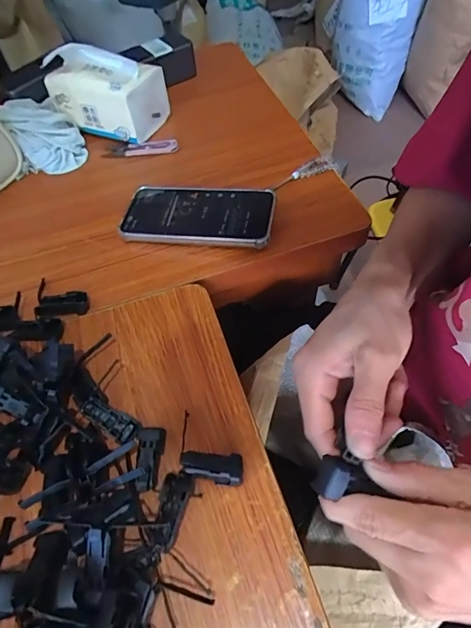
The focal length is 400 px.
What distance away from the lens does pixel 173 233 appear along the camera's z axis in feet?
1.390

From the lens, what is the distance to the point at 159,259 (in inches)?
16.87

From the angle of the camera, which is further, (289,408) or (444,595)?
(289,408)

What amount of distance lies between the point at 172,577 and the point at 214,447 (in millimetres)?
90

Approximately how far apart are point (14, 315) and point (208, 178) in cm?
27.5

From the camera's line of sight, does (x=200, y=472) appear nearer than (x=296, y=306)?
Yes

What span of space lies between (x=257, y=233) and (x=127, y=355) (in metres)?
0.178

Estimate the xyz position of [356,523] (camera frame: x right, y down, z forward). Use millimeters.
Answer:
(61, 107, 201)

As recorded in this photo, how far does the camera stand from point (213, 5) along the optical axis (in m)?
1.595

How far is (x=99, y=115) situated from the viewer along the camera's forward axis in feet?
1.712

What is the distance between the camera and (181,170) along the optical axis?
20.01 inches

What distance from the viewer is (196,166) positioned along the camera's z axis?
512 millimetres

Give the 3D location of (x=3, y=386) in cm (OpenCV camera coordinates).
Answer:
(-17.8, 5.5, 30.4)

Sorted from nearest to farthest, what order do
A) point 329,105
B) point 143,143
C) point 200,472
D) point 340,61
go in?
point 200,472 < point 143,143 < point 329,105 < point 340,61

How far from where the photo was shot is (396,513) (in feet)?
0.628

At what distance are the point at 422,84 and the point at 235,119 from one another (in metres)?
1.189

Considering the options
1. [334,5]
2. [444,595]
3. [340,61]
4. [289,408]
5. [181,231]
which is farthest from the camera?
[334,5]

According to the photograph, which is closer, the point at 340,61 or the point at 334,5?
the point at 340,61

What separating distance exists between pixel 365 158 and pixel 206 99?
1.148 meters

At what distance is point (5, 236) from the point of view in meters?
0.463

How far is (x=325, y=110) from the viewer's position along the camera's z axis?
1177 millimetres

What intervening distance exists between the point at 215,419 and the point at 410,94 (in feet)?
5.299

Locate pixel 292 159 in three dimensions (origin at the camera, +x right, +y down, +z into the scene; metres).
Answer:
(0.073, -0.197, 0.505)
